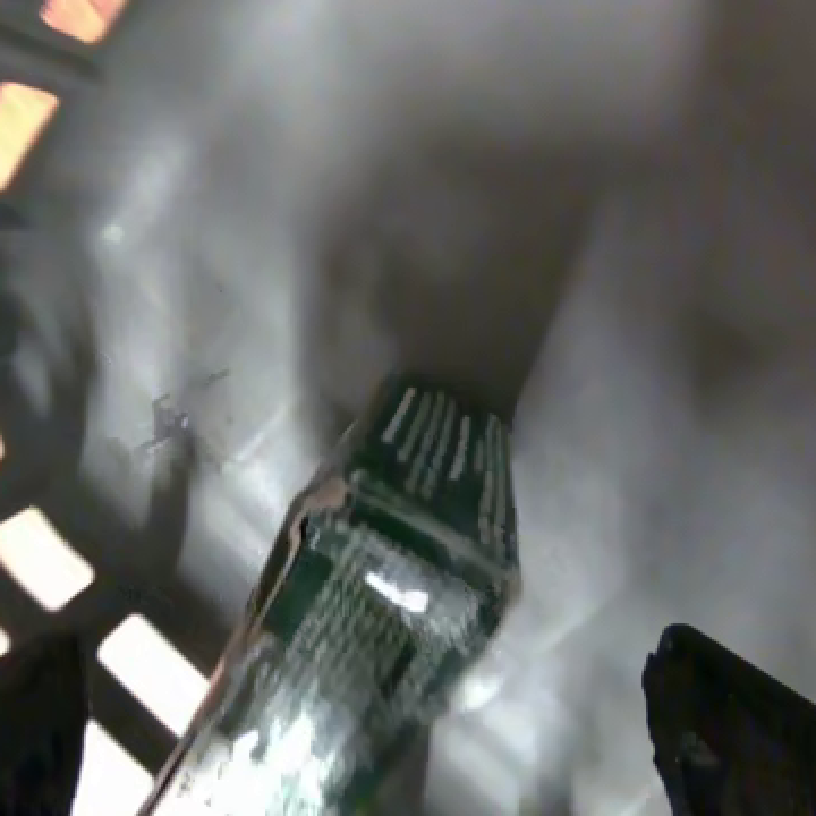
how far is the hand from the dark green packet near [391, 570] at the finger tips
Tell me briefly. About 2.3 cm.
